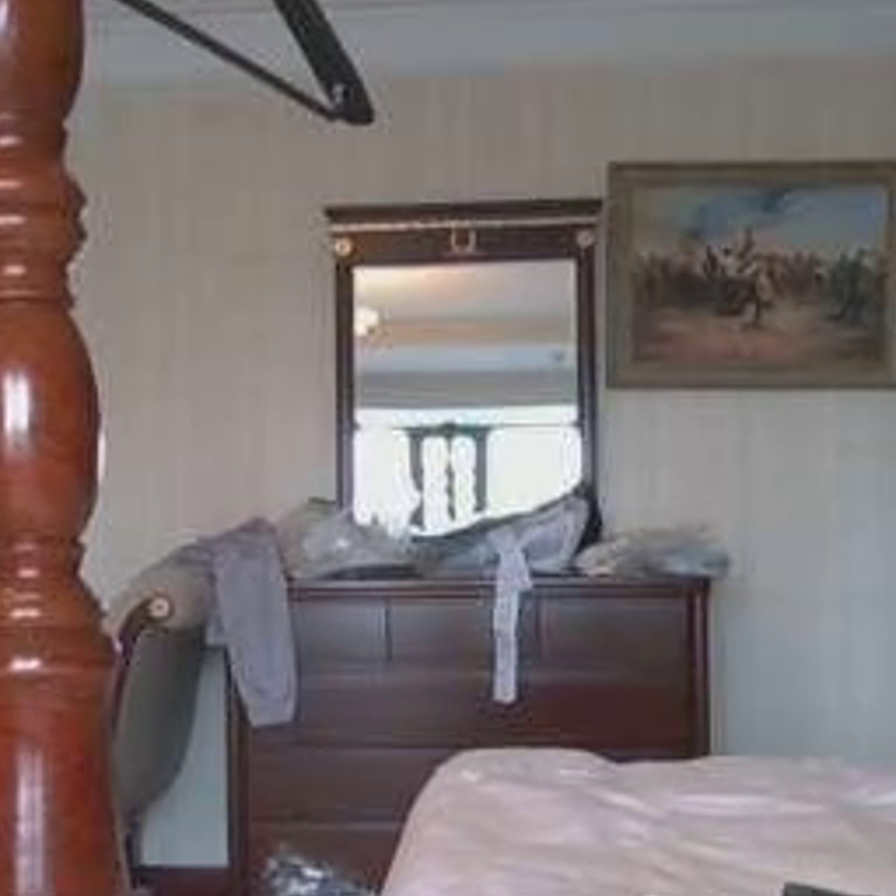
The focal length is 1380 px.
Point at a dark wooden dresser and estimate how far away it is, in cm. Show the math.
Location: (397, 652)
Opposite edges: (227, 750), (707, 738)
Span in pixels = √((707 - 227)² + (750 - 738)²) = 480 px
Real span ≈ 114.7 cm
Distance = focal length · real span / span in pixels = 1380 · 114.7 / 480 = 329.8 cm
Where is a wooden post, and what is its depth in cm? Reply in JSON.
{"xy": [36, 666], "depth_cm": 76.2}
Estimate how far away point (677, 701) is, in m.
3.266
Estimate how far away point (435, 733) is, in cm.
330.9
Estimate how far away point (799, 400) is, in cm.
371.9
